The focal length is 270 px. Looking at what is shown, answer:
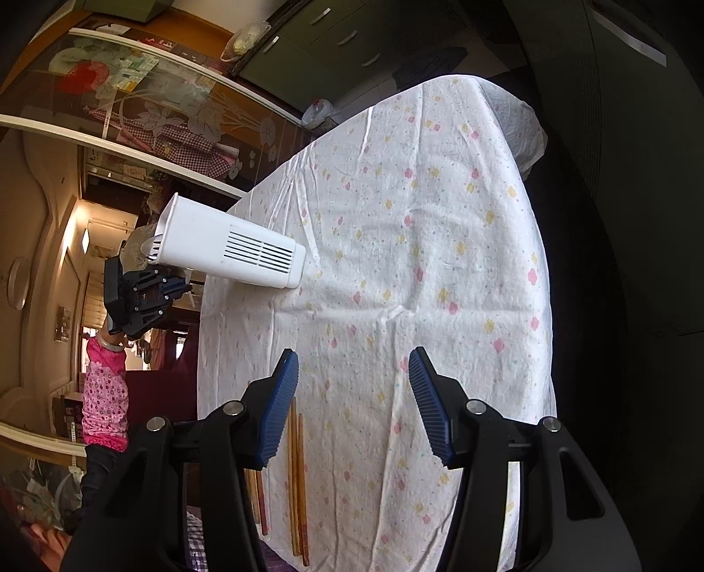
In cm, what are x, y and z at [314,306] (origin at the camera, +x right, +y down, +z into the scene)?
(-3.5, 1.7, 27.3)

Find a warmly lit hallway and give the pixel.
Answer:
(75, 247)

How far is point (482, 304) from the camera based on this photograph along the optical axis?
0.533ft

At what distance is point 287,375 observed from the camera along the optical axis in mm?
103

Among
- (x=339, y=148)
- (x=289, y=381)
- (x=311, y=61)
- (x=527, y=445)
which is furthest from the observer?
(x=311, y=61)

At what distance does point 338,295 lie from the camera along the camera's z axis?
0.251m

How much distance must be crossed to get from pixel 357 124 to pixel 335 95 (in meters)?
1.640

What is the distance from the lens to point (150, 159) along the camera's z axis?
0.812 m

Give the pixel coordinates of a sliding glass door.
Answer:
[145, 101]

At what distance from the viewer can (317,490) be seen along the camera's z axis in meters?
0.224

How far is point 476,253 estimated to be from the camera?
172 mm

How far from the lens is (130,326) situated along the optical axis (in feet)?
1.149

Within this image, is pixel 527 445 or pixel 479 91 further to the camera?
pixel 479 91

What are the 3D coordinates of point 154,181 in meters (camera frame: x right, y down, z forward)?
(-1.760, -0.982, 1.831)

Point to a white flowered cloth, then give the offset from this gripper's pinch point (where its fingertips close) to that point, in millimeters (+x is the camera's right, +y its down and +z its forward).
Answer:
[440, 247], offset (66, -68, 62)

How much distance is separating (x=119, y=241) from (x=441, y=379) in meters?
5.255

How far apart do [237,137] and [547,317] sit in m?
1.551

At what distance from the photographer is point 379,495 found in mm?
178

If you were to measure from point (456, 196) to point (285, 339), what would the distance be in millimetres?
229

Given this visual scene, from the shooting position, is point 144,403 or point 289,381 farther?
point 144,403
